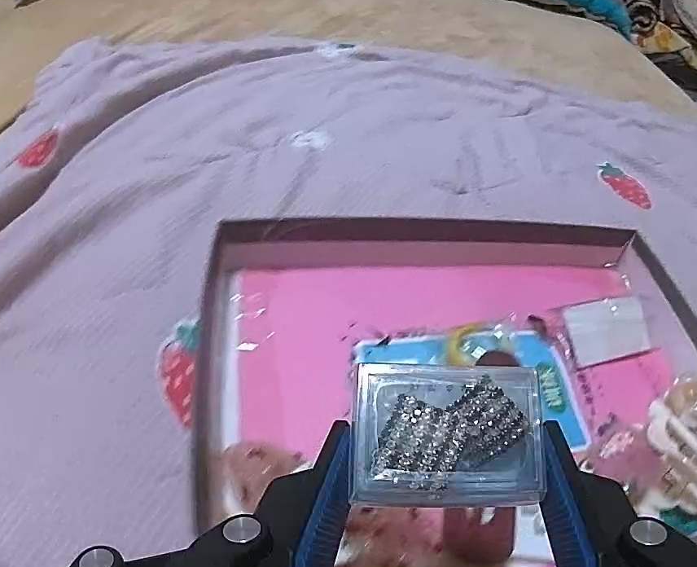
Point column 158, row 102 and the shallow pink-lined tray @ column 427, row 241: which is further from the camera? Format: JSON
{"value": "point column 158, row 102"}
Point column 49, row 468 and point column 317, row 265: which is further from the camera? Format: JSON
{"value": "point column 317, row 265"}
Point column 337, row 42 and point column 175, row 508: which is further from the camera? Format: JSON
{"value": "point column 337, row 42"}
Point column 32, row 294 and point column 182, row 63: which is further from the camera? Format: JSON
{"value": "point column 182, row 63"}
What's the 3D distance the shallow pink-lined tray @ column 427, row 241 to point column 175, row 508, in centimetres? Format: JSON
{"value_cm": 22.2}
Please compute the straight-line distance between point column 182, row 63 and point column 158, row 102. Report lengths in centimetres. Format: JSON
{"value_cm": 6.7}
